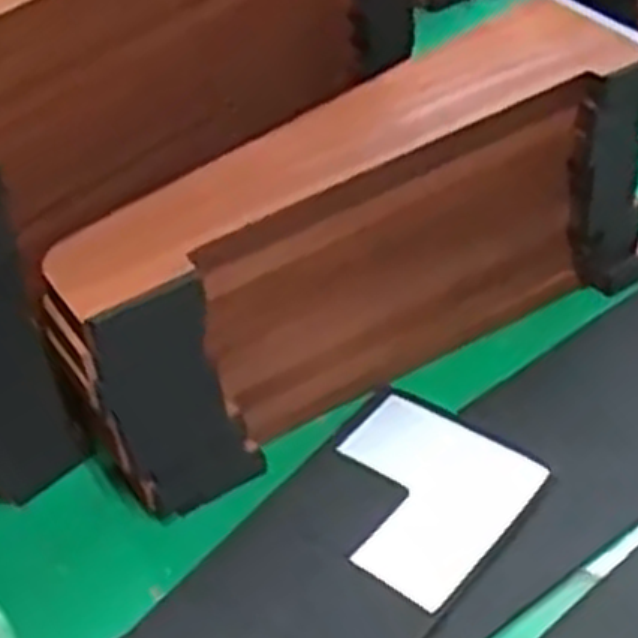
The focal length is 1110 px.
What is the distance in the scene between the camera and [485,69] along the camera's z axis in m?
0.514

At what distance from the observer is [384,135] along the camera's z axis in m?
0.481

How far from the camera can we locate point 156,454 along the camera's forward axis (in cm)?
47.9

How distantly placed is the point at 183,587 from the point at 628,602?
0.603 ft

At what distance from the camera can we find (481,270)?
55.7 cm

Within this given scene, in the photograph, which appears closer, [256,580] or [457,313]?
[256,580]

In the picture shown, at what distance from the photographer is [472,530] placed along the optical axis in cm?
48.4

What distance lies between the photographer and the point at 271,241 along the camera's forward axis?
0.462 m

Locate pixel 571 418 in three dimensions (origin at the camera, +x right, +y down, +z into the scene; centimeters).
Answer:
(11.9, 4.8, 53.6)

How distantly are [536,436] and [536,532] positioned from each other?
55 mm

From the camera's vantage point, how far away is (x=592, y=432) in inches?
20.79

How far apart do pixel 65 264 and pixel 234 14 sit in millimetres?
136

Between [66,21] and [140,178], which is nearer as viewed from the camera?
[66,21]

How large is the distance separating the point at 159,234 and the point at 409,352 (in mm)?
167

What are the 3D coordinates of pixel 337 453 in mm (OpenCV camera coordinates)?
(9, 63, 520)

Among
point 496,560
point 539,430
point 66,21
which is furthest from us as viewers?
point 539,430

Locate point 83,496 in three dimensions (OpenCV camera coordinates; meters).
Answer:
(-0.112, 0.084, 0.519)

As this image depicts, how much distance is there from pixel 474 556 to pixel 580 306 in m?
0.174

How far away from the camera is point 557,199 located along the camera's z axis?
0.561 meters

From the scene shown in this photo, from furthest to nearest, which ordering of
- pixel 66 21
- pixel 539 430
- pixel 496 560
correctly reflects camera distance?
1. pixel 539 430
2. pixel 496 560
3. pixel 66 21

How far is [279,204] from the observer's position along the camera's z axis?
1.506 ft

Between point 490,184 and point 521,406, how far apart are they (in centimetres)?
10.6

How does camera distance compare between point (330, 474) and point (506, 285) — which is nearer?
point (330, 474)
